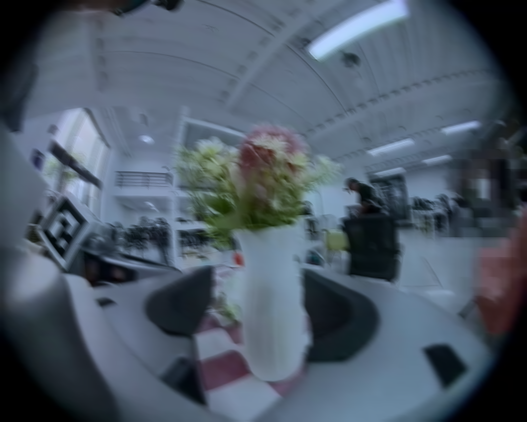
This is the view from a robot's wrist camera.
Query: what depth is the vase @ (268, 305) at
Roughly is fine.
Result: 0.1 m
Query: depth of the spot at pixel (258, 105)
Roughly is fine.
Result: 1.7 m
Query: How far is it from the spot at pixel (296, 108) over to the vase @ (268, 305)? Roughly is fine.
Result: 2.6 m
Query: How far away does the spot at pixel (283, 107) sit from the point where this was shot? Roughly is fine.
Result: 1.7 m
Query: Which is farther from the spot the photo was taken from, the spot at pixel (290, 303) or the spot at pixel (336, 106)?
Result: The spot at pixel (336, 106)
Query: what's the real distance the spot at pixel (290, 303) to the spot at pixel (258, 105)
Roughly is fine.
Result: 2.4 m
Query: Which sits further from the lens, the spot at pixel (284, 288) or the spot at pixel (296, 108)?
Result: The spot at pixel (296, 108)
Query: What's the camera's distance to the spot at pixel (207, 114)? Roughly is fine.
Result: 1.5 m
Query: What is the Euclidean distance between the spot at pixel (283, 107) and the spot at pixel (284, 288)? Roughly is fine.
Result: 2.5 m
